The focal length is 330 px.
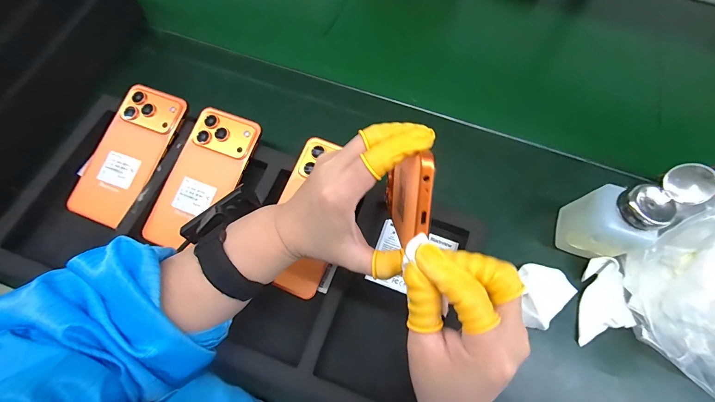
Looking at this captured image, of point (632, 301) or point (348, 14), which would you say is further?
point (348, 14)

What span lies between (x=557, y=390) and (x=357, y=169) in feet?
1.022

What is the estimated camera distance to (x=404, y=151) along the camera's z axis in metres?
0.197

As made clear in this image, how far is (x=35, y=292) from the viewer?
0.761 feet

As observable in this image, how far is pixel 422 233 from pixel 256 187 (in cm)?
22.9

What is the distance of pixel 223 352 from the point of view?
0.293 meters

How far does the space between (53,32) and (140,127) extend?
0.504 ft

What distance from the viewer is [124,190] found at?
1.210 feet

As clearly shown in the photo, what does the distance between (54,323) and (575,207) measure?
0.461 meters

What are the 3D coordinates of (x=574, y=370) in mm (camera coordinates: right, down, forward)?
(219, 171, 332)

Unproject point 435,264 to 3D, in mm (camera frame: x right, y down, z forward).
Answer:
(43, 35, 181)

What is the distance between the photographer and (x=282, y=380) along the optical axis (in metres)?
0.294

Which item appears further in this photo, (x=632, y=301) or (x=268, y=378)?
(x=632, y=301)

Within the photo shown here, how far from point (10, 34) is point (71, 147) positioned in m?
0.128

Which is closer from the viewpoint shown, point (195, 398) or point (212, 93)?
point (195, 398)

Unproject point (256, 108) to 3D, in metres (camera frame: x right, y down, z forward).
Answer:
(-0.136, -0.124, 0.441)

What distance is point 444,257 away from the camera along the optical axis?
0.597ft

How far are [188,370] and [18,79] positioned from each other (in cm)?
38.1

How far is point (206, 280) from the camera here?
25.1cm

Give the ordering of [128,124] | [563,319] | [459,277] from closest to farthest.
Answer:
[459,277] → [563,319] → [128,124]

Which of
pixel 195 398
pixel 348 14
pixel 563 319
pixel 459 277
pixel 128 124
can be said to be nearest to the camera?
pixel 459 277

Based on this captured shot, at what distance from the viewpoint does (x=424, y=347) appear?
0.621 ft

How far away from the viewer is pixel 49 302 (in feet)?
0.747
